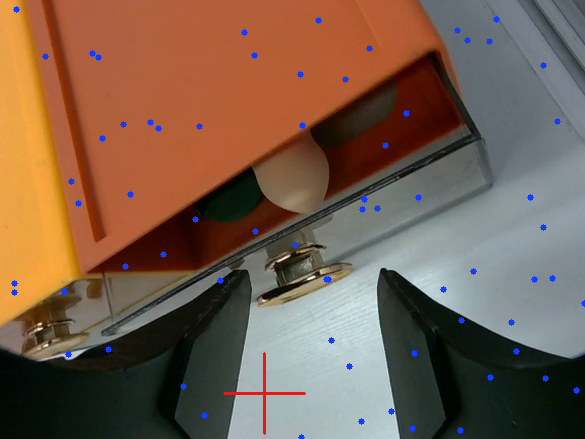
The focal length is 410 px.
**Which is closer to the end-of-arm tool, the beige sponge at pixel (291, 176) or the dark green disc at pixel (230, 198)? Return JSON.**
{"answer": "beige sponge"}

